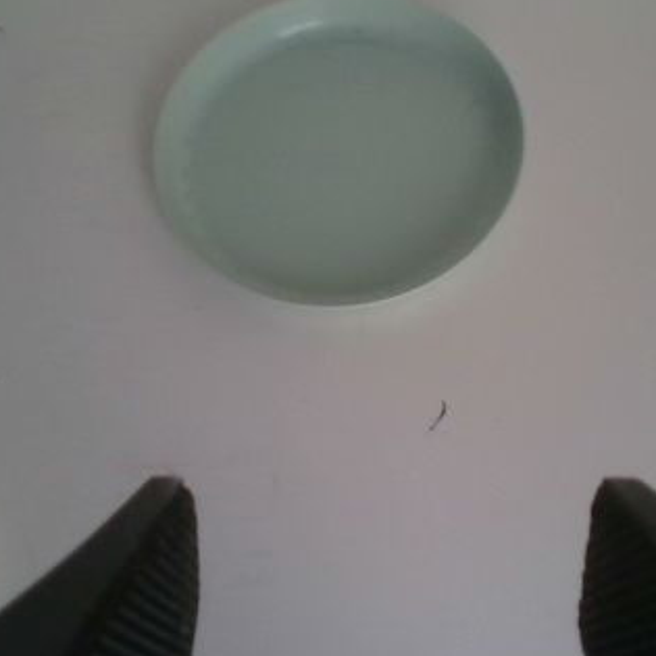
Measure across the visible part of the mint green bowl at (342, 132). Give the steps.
True size ≈ 18.4 cm
Edge pixels: (155, 148), (521, 148)
Apparent size = 521 - 155 = 366 px
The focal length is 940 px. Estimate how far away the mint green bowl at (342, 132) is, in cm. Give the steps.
Distance = focal length · true size / apparent size = 940 · 18.4 / 366 = 47.3 cm
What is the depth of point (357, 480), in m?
0.417
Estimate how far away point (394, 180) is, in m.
0.476
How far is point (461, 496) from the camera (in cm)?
41.1
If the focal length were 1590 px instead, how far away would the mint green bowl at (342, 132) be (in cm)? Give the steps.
Distance = focal length · true size / apparent size = 1590 · 18.4 / 366 = 79.9 cm
